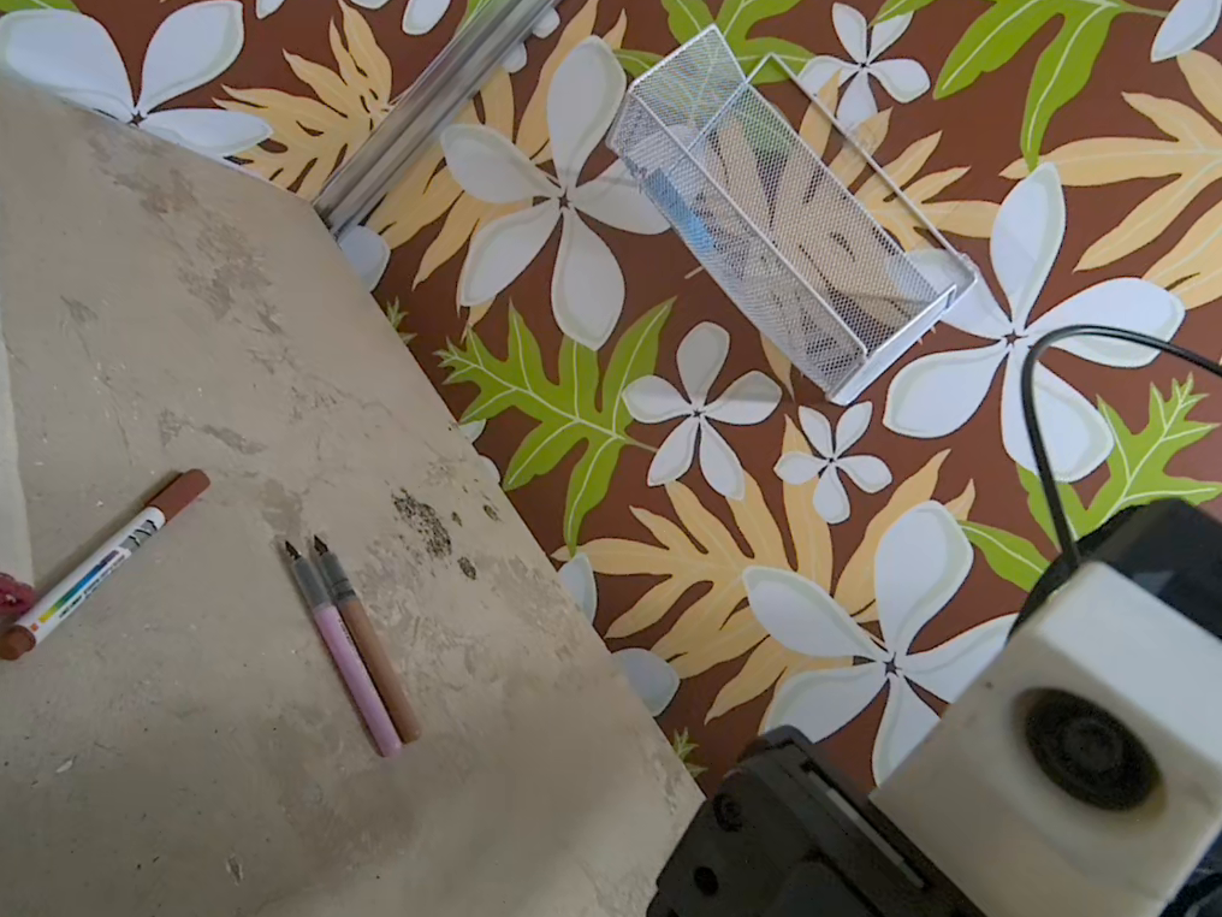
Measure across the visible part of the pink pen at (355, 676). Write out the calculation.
Actual span: about 12.0 cm
Edge pixels: (288, 542), (394, 754)
Apparent span = sqrt((394 - 288)^2 + (754 - 542)^2) = 237 px
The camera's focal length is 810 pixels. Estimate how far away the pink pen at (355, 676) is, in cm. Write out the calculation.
Depth = focal length * actual span / apparent span = 810 * 12.0 / 237 = 41.0 cm
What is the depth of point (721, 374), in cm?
73.0
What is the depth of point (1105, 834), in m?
0.11
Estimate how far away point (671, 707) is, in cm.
77.1
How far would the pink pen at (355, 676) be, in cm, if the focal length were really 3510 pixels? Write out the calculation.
Depth = focal length * actual span / apparent span = 3510 * 12.0 / 237 = 177.7 cm
